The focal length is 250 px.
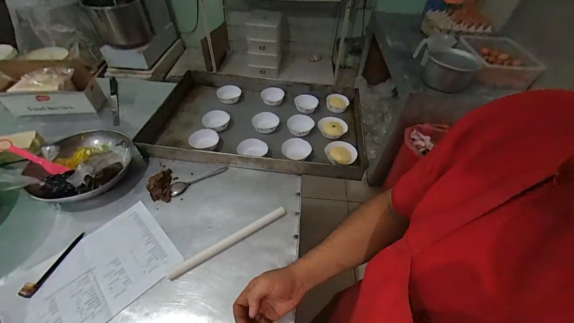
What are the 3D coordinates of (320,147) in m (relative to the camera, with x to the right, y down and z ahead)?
(0.099, -0.041, 0.745)

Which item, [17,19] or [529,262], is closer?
[529,262]

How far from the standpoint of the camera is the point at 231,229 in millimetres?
596

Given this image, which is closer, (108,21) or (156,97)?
(156,97)

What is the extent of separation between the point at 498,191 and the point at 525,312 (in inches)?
3.57

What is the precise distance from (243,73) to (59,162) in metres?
2.138

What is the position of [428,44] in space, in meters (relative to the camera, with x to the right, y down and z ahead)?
(0.748, -0.621, 1.317)

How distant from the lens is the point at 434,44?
133.3cm

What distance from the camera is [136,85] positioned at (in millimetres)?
955

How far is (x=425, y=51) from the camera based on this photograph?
1335 millimetres

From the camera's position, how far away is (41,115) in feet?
2.743

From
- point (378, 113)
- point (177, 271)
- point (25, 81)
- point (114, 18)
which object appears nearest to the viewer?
point (177, 271)

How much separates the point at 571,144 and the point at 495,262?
0.103 metres

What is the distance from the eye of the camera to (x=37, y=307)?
1.527 feet

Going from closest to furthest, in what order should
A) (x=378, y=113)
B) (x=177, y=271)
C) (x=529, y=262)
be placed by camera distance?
(x=529, y=262) < (x=177, y=271) < (x=378, y=113)

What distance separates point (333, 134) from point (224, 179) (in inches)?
14.68

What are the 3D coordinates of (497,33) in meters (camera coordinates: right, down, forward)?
(1.150, -0.699, 1.360)

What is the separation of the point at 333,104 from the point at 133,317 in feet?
2.592

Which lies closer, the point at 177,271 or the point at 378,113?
the point at 177,271

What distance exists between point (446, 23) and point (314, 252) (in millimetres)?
1683

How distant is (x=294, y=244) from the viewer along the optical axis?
57.9 centimetres

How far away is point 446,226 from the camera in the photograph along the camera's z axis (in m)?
0.241

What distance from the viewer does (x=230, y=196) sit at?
65.5 cm
